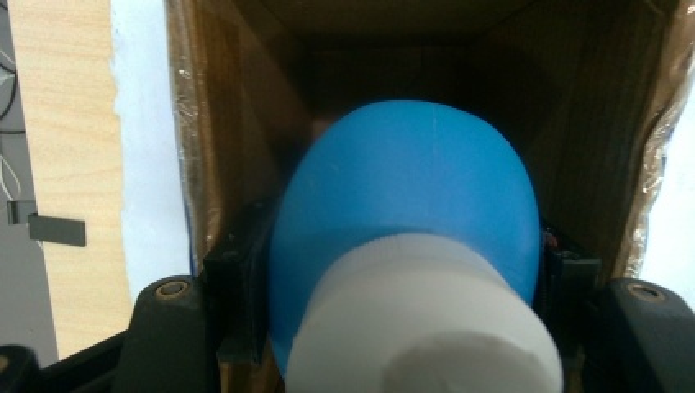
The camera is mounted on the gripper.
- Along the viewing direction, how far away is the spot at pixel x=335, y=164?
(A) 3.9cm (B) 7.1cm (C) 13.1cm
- (B) 7.1cm
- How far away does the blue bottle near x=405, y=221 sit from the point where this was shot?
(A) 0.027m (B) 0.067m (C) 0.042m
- (B) 0.067m
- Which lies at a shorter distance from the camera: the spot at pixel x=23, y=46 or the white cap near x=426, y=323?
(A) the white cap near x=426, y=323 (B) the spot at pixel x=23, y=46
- (A) the white cap near x=426, y=323
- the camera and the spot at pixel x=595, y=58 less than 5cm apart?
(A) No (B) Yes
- (A) No
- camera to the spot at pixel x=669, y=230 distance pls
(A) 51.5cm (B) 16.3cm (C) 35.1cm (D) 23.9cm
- (D) 23.9cm
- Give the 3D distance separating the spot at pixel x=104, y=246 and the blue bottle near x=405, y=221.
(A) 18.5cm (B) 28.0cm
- (B) 28.0cm
